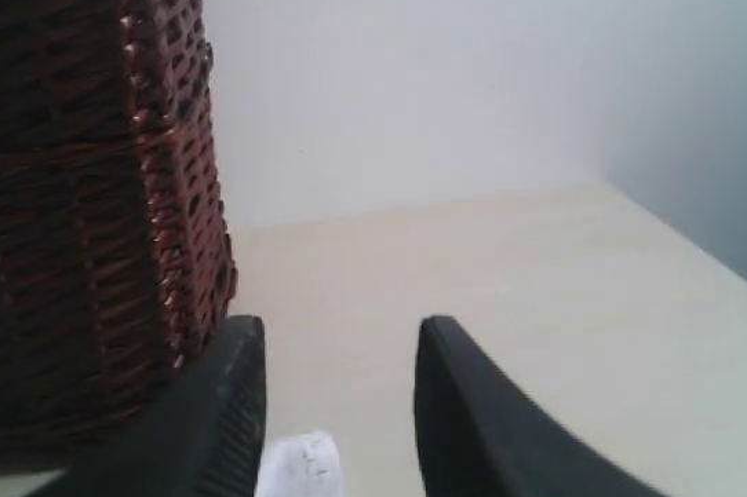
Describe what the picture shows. A dark brown wicker basket stands on a pale surface at the left, with a small white object at the bottom between two dark gripper fingers and a plain wall behind.
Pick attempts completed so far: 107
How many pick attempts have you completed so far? I have completed 107 pick attempts so far.
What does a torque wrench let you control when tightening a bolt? how much torque is applied
Should the jaws be shifted right to match up with the basket seen at column 39, row 147? no
Test item: indicate whether the point seen at column 301, row 478 is located left or right of the gripper. Tell me briefly. Left, judging by the image.
How far to go forward till I'm level with the basket seen at column 39, row 147? Tell me briefly. Around 222 mm to go.
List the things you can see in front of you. wicker basket, small white object, gripper fingers
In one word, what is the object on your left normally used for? storage
